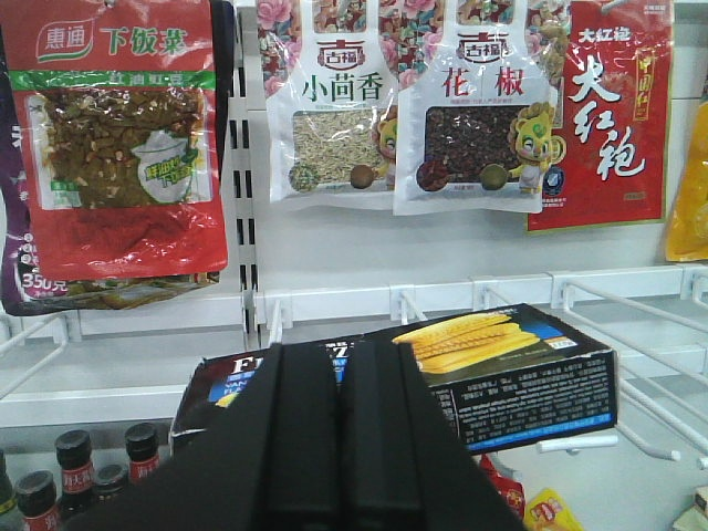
From this vantage point, how far off is the surface at (351, 491)? Roughly is fine. Write numbers in words.
Answer: seventy-two millimetres
How much distance separates the camera from the surface at (556, 199)? Roughly is fine. Write numbers in words.
Answer: five hundred forty-one millimetres
the depth at the surface at (336, 207)? Roughly is fine. Write numbers in words.
Answer: five hundred sixty-three millimetres
Please tell me the depth of the surface at (21, 505) as seen from the camera. Roughly is fine. Write numbers in words.
Answer: four hundred ninety-eight millimetres
Estimate the distance that separates the surface at (635, 215) and the surface at (133, 303). Roughly is fine. Write numbers in words.
Answer: four hundred ninety-six millimetres
